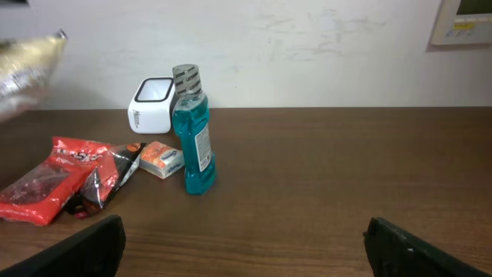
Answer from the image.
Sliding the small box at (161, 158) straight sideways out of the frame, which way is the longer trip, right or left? right
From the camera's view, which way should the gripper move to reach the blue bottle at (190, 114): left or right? left
